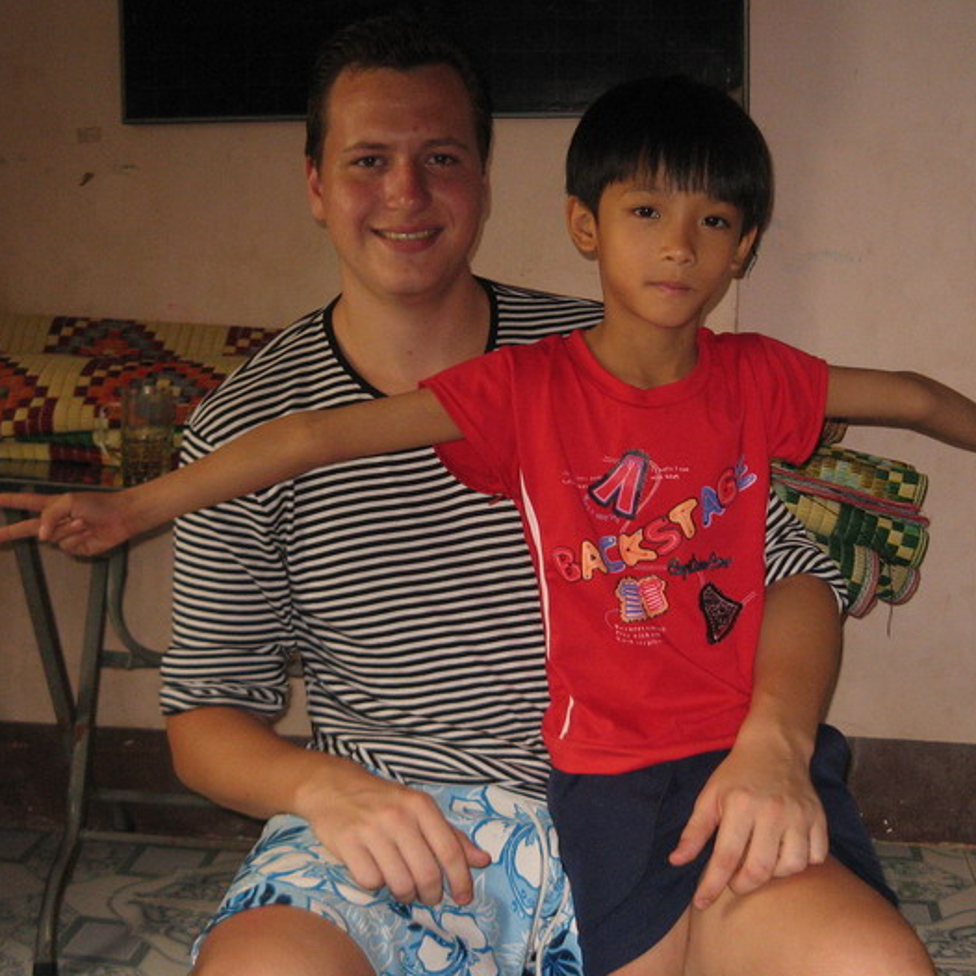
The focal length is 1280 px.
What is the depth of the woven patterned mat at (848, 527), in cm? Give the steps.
Edge pixels: (852, 449), (852, 617)
Real span ≈ 27.2 cm
Span in the image = 617 - 449 = 168 px
Distance from the camera = focal length × real span / span in the image = 1280 × 27.2 / 168 = 207.2 cm
